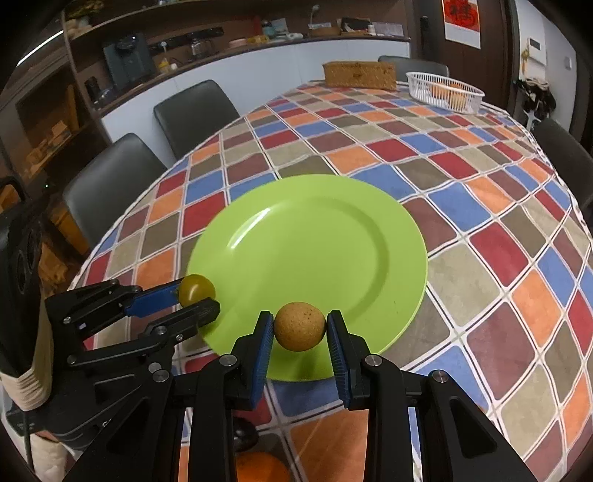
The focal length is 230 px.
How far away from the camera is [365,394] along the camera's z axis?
2.51 inches

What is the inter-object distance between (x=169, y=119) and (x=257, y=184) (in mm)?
784

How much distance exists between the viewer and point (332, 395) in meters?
0.138

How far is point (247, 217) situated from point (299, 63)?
1.898m

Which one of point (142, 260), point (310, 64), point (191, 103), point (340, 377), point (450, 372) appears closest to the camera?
point (340, 377)

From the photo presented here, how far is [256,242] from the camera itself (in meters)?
0.231

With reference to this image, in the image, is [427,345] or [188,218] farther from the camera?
[188,218]

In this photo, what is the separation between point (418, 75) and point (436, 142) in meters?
0.475

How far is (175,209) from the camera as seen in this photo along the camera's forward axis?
0.316 meters

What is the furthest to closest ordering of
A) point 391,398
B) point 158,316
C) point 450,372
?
1. point 158,316
2. point 450,372
3. point 391,398

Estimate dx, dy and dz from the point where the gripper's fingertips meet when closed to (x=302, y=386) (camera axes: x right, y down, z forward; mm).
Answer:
(1, 58, 16)

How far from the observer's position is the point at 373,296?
0.170m

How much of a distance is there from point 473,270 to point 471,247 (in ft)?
0.097

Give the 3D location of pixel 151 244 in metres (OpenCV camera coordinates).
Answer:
(-0.211, -0.016, 0.276)

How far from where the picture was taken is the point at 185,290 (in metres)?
0.147

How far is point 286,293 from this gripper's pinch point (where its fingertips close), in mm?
63

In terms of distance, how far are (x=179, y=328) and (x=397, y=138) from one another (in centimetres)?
41.7

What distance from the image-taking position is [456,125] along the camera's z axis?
14.64 inches

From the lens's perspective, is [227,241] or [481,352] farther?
[227,241]

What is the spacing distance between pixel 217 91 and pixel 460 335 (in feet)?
3.972

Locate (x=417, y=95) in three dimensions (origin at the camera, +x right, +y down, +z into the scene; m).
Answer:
(0.356, -0.485, 0.498)

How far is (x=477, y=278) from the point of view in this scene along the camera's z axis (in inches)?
6.58

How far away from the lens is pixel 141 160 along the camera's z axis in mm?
613

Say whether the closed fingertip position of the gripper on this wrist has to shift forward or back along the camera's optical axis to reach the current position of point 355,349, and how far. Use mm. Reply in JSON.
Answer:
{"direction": "back", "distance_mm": 44}

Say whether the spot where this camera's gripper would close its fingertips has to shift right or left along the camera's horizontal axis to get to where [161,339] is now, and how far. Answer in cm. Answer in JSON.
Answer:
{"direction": "left", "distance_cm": 7.7}

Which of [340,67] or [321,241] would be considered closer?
[321,241]

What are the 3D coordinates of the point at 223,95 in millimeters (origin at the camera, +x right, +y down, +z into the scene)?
(-368, -772, 863)
